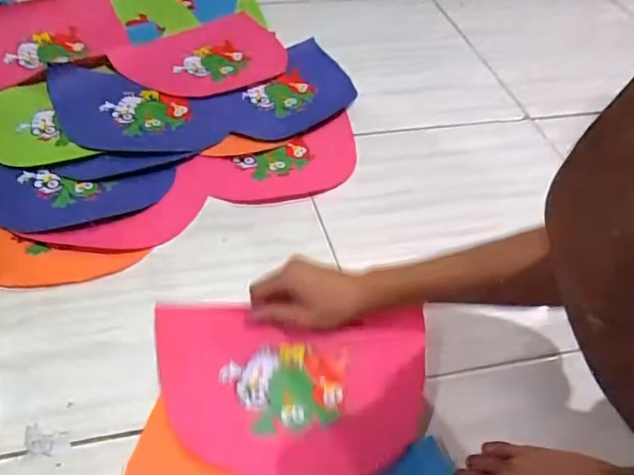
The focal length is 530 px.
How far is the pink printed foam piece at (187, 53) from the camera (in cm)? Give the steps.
Edges: (128, 79), (276, 35)
Physical size ≈ 25.1 cm
Apparent size = sqrt((276 - 128)^2 + (79 - 35)^2) = 154 px
Distance = focal length * physical size / apparent size = 530 * 25.1 / 154 = 86.4 cm
